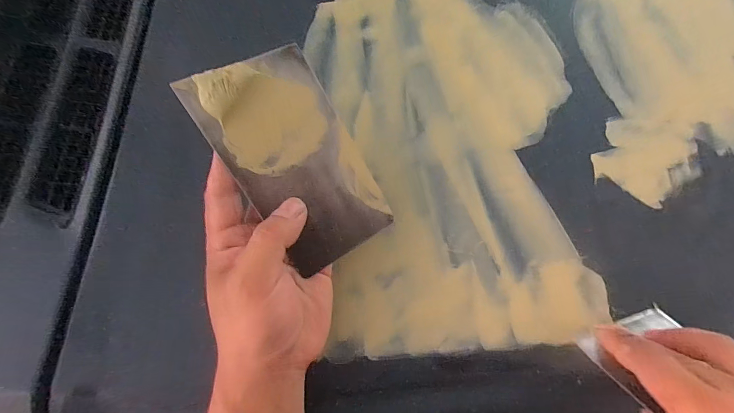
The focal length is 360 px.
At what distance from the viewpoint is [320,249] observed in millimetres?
239

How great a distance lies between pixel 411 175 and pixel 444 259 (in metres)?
0.071

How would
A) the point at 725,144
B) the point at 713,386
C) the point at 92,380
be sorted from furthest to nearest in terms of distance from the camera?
the point at 725,144 > the point at 92,380 > the point at 713,386

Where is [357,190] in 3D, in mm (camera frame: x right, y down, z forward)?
(-6, -10, 240)

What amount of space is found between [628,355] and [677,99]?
24.1 centimetres

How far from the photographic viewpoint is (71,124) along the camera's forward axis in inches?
12.18

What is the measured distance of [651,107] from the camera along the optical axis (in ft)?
1.038

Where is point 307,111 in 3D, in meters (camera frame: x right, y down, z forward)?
(-0.036, -0.058, 0.225)

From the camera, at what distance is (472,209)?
29.0cm

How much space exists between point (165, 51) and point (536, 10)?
0.335 metres

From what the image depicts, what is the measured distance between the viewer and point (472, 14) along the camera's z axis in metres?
0.331

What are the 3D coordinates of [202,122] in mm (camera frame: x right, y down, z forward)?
(-95, -49, 211)

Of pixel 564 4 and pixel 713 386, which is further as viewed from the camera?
pixel 564 4

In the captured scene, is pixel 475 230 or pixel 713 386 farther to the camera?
pixel 475 230

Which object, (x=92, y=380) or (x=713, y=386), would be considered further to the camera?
(x=92, y=380)

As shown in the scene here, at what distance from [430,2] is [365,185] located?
20.3cm

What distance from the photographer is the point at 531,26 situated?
0.331 meters

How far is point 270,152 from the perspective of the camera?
0.223 m

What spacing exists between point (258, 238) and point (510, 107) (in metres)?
0.233

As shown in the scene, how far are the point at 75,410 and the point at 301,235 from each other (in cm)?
21.9

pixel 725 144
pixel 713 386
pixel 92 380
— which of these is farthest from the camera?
pixel 725 144

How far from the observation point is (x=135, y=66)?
1.059ft

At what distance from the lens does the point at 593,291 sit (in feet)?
0.911
